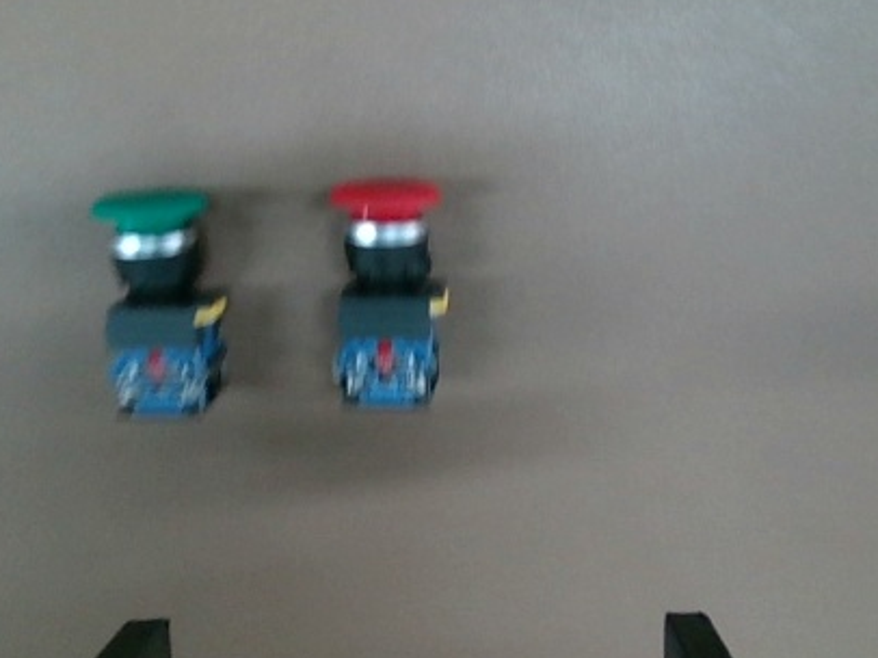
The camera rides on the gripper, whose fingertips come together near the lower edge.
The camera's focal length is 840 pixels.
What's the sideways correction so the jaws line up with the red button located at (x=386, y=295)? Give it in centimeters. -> To line the gripper up with the red button located at (x=386, y=295), it needs to move 1.9 centimetres to the left.
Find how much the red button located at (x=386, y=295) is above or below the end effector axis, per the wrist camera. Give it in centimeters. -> According to the wrist camera, the red button located at (x=386, y=295) sits relative to the claw's center line at 5.5 centimetres up.
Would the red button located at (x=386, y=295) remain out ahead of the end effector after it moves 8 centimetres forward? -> Yes.
